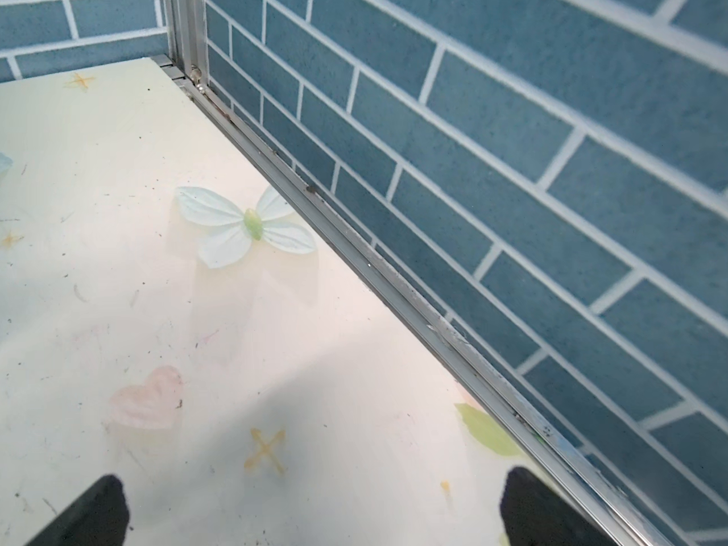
How far is the point at (296, 282) from me, looking through this camera, in inches? Round it.

11 inches or so.

please estimate depth for the point at (380, 525)
Use inches. Round it.

8 inches from the camera.

Compared with the point at (161, 294), is the point at (583, 391) farther from the camera? Write 1 for yes and 0 for no.

1

depth from camera for the point at (218, 400)
Use inches. Round it.

Maybe 8 inches.

